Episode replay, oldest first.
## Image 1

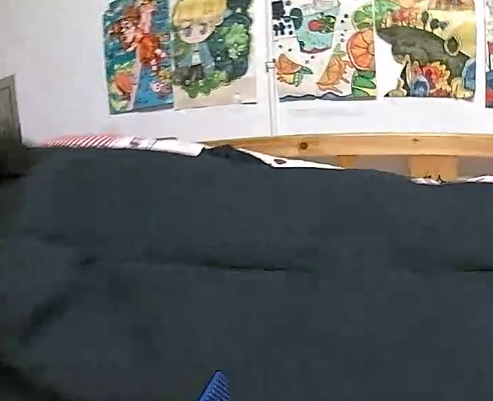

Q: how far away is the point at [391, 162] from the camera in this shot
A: 101.0 cm
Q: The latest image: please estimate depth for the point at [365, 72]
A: 102.1 cm
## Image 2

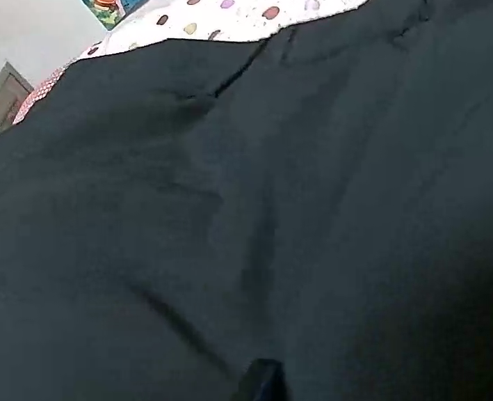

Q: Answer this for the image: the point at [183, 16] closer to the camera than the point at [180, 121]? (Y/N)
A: N
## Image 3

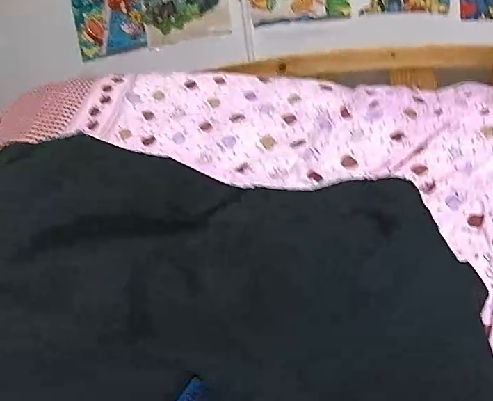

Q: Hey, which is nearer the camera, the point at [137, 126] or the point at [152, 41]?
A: the point at [137, 126]
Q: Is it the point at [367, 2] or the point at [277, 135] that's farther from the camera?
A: the point at [367, 2]
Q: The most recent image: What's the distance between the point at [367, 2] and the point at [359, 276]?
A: 98.5 cm
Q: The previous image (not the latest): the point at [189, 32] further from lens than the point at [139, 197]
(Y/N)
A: Y
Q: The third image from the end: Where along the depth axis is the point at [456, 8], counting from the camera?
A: 89.7 cm
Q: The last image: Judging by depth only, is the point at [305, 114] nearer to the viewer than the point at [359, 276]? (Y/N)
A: N
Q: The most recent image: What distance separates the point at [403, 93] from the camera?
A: 56.4 cm
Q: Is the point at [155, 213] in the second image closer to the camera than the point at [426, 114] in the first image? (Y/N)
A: Y
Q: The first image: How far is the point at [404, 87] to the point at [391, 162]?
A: 19.6 cm
